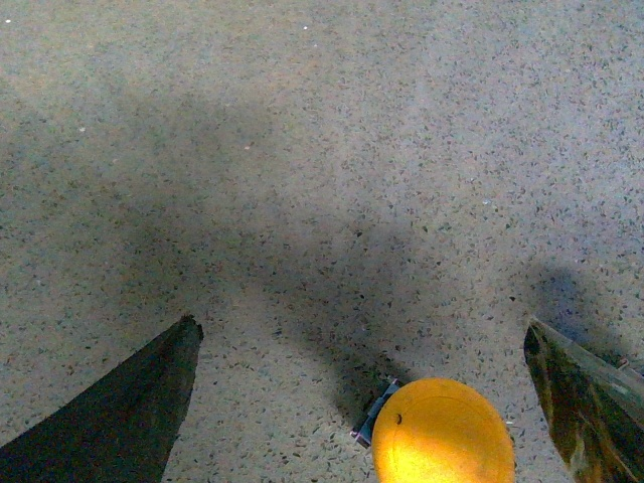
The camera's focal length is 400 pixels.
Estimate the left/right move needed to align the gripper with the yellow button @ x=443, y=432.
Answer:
Around 0.024 m to the right.
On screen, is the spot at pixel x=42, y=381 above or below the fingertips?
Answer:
In the picture, the spot at pixel x=42, y=381 is below the fingertips.
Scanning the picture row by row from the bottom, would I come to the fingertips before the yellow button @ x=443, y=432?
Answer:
No.
